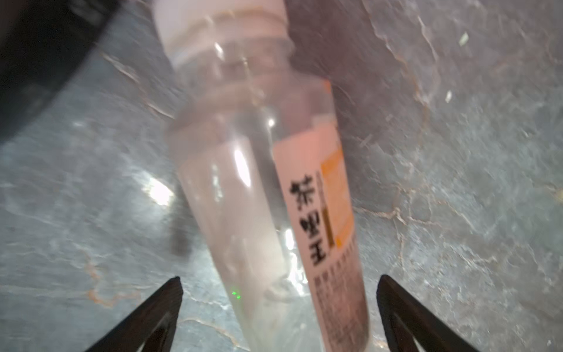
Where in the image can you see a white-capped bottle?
(243, 170)

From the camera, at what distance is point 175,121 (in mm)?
93

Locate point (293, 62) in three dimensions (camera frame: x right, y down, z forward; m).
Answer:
(0.007, -0.052, 0.098)

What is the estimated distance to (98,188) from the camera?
9.4 cm

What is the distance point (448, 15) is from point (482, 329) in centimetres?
23.9

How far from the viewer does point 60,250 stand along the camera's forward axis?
97 millimetres

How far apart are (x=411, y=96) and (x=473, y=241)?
12.0 centimetres

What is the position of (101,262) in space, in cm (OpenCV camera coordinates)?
(-9.2, 4.2, 10.2)

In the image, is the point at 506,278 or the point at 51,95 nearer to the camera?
the point at 51,95

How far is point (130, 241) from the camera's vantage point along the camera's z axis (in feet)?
0.336

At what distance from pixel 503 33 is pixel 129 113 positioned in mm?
209

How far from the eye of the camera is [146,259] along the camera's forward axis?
10.6 cm

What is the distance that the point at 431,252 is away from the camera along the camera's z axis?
145 millimetres

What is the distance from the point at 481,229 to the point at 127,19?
247mm

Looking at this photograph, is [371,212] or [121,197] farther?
[371,212]

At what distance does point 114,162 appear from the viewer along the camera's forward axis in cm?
9.3

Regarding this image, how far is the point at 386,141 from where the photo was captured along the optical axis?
11.8 centimetres

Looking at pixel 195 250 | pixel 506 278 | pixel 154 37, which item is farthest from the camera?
pixel 506 278
